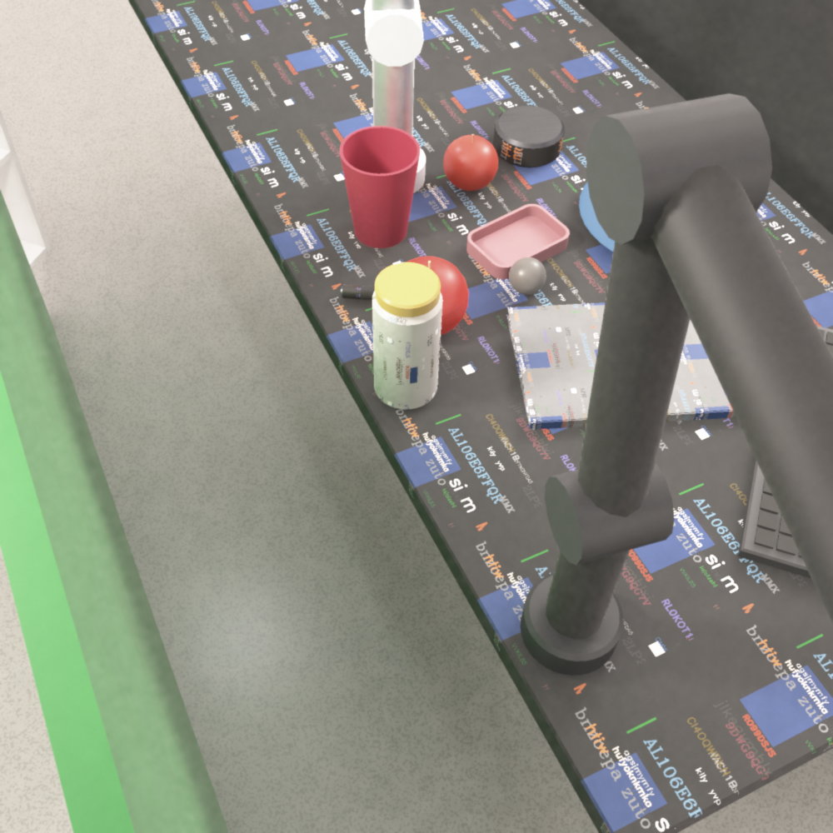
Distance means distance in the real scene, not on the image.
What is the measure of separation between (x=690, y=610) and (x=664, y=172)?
486mm

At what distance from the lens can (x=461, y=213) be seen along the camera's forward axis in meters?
1.139

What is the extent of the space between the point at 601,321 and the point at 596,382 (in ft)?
1.501

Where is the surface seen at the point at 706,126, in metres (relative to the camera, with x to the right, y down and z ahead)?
(0.134, -0.134, 0.453)

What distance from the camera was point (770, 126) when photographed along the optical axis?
1.386m

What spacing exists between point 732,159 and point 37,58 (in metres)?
2.629

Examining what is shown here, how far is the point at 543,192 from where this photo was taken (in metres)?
1.166

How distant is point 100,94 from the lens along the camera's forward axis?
2.554 metres

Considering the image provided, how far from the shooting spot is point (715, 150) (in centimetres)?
45.1

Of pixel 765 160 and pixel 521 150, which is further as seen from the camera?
pixel 521 150

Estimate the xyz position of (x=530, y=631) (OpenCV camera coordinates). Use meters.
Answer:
(0.090, 0.171, 0.780)

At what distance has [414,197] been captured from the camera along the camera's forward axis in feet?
3.791

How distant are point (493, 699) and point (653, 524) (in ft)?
3.272

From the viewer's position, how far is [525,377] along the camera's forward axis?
0.970 metres

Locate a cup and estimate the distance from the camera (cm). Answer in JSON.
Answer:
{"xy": [380, 192], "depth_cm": 102.5}

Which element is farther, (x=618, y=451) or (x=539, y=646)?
(x=539, y=646)

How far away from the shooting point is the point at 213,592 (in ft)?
5.482

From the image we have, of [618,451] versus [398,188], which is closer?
[618,451]

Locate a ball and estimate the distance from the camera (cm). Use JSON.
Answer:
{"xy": [527, 276], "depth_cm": 102.8}
